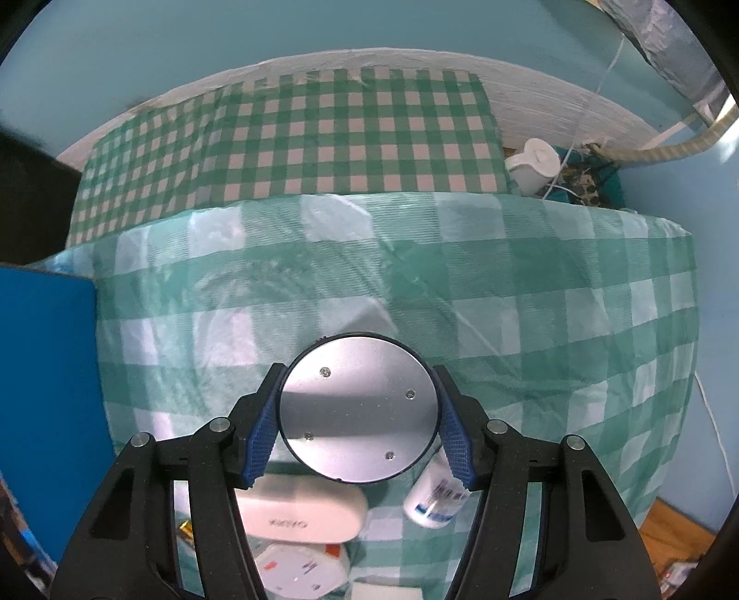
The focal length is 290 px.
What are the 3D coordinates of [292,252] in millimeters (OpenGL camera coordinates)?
(-31, 23, -135)

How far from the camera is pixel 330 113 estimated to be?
492 millimetres

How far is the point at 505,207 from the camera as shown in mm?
131

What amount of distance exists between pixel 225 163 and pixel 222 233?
46.1 centimetres

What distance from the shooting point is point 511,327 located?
0.421ft

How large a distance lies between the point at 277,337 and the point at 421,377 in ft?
0.235

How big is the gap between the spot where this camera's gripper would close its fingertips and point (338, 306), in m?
0.035

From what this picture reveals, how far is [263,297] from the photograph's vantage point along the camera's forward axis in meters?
0.135

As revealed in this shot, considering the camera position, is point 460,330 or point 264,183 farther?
point 264,183

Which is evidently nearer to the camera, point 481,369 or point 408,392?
point 408,392

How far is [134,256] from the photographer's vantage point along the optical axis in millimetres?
139

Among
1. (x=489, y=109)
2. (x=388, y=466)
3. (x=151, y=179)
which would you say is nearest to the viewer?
(x=388, y=466)

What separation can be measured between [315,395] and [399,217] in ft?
0.294

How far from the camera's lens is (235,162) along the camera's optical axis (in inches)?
19.06

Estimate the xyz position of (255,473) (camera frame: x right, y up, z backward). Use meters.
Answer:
(-0.030, -0.052, -0.069)

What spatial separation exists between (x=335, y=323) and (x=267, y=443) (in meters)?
0.064

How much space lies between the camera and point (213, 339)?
0.443ft

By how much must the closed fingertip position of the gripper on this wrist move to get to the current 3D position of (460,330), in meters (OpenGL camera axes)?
(0.048, 0.021, -0.001)

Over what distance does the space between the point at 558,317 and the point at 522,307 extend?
0.026 meters

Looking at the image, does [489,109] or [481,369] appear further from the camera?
[489,109]

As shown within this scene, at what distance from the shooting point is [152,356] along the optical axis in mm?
136

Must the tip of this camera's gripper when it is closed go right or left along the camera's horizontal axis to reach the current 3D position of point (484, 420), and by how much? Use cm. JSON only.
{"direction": "right", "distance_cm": 4.0}

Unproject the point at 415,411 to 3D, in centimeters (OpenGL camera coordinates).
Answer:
(2.2, -4.2, -9.8)

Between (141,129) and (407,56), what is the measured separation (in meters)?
0.714

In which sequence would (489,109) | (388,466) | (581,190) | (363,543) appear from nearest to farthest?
(388,466) → (363,543) → (489,109) → (581,190)

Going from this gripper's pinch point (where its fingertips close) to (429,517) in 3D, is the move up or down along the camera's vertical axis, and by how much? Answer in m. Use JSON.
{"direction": "down", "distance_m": 0.065}

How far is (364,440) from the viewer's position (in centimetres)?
9.6
